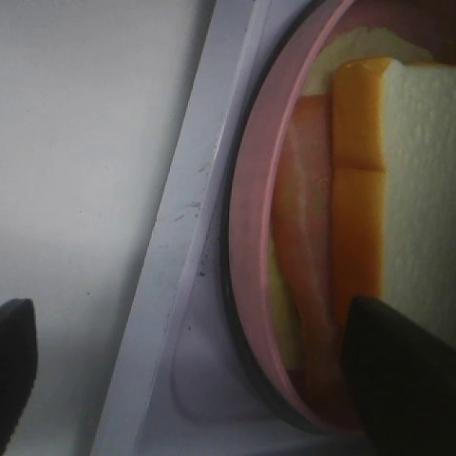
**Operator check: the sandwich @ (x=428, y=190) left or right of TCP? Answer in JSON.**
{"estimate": "right"}

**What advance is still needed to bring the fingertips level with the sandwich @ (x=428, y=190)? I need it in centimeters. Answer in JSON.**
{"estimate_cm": 8.6}

